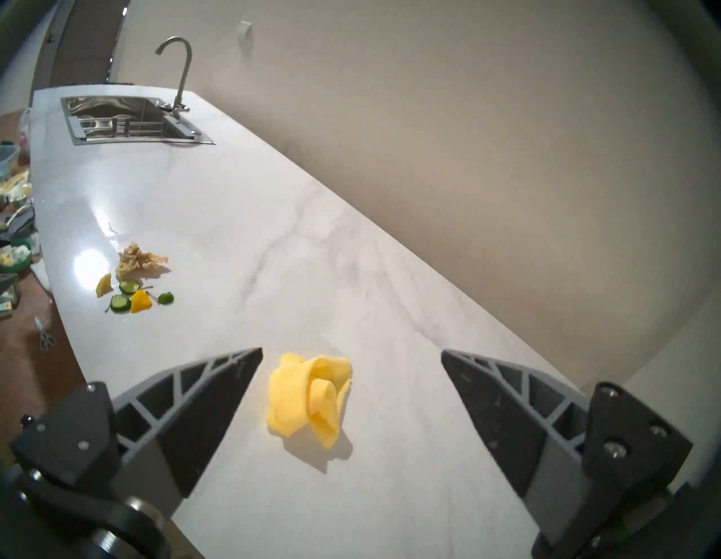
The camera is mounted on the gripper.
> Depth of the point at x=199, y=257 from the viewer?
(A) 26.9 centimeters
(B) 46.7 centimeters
(B) 46.7 centimeters
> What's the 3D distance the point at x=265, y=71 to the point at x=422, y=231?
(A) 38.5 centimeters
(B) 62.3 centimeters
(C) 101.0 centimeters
(C) 101.0 centimeters
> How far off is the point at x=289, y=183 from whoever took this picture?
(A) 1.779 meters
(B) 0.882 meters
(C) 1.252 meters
(B) 0.882 meters
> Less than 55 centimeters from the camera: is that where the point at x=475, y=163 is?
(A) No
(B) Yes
(A) No
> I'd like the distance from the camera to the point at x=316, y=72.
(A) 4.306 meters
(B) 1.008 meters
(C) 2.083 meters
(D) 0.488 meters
(B) 1.008 meters
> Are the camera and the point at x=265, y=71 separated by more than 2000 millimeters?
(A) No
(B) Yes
(A) No
